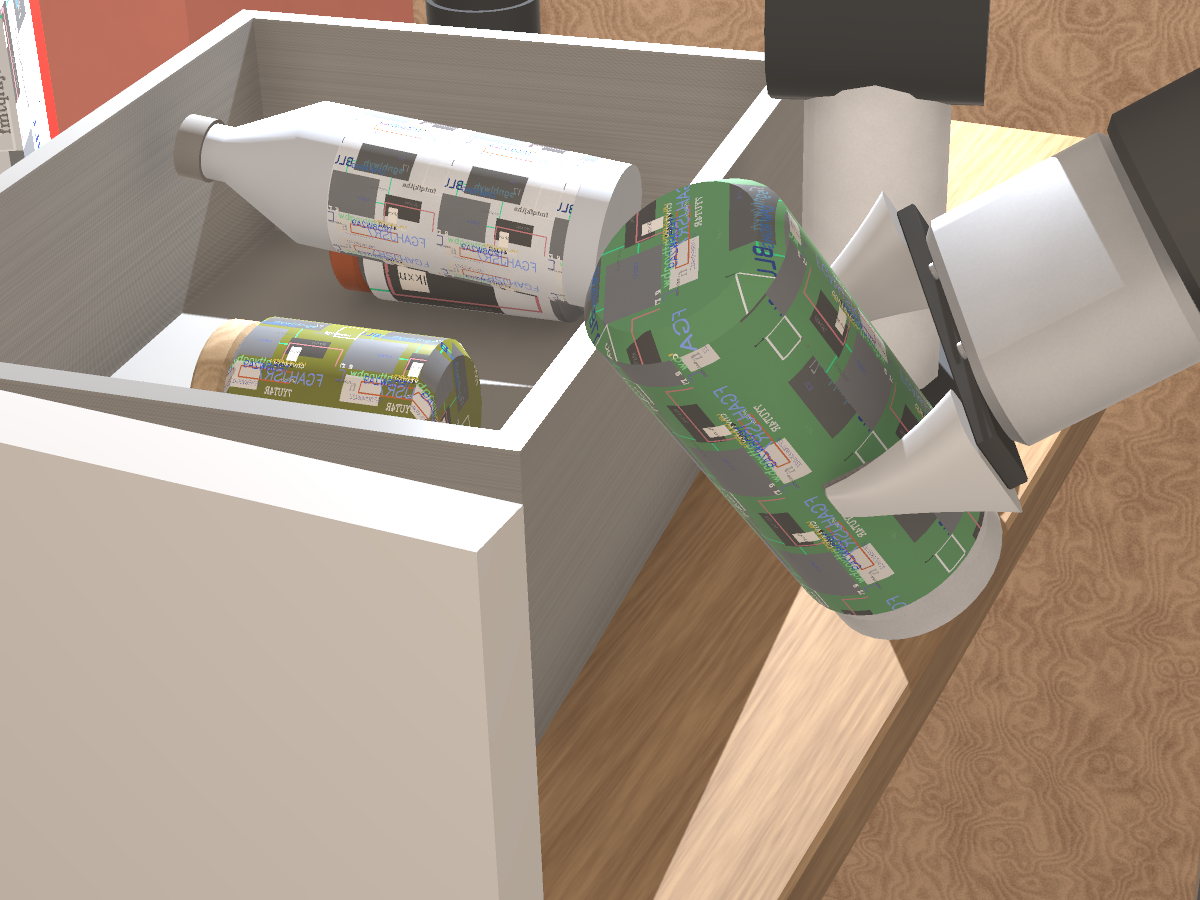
> How far into the scene is the bottle at (422, 194), counting from the camera? I need it in cm. Answer in a sentence.
The distance from the camera to the bottle at (422, 194) comes out to 99.0 centimeters.
> How far into the scene is the jar at (781, 399), counting from the camera? I need it in cm. Answer in a sentence.
The distance from the camera to the jar at (781, 399) comes out to 59.2 centimeters.
> How far into the scene is the spot at (1143, 359), counting from the camera? I need it in cm. Answer in a sentence.
The distance from the camera to the spot at (1143, 359) comes out to 58.3 centimeters.
> How far into the scene is the spot at (1118, 446), counting from the camera? I need it in cm. Answer in a sentence.
The distance from the camera to the spot at (1118, 446) comes out to 154.4 centimeters.
> How far into the scene is the spot at (1179, 543), counting from the camera? I need it in cm. Answer in a sentence.
The distance from the camera to the spot at (1179, 543) comes out to 155.7 centimeters.
> How far into the scene is the spot at (968, 143), counting from the camera? I need it in cm. Answer in a sentence.
The distance from the camera to the spot at (968, 143) comes out to 128.4 centimeters.
